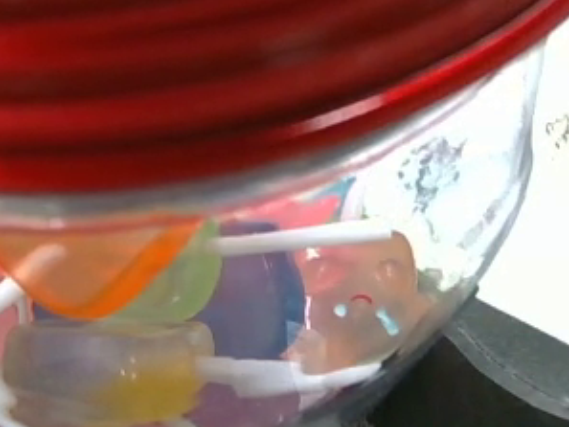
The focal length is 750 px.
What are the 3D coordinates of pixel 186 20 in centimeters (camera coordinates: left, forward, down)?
(0.6, 4.5, -1.2)

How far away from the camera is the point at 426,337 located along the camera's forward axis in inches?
4.08

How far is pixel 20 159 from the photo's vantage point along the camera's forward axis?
0.155 ft

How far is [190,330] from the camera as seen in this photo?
0.222 ft

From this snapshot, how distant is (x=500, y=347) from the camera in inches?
3.61

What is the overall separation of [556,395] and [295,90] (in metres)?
0.043

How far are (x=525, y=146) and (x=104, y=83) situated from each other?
0.142 meters

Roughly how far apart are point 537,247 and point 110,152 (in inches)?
5.21

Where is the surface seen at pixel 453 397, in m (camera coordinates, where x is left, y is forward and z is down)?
(-0.020, 0.093, 0.021)

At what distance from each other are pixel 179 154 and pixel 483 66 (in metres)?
0.023

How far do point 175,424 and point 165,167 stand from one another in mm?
33

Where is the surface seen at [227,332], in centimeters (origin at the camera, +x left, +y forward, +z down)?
(0.5, 6.9, 1.1)

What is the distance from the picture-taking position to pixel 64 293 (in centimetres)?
6.0

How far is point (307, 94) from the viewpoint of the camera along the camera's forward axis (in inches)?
1.99

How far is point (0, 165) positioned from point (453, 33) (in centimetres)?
3.2

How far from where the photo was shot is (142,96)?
0.047 metres

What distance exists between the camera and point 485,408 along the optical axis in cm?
8.2

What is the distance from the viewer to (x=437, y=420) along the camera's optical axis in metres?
0.099
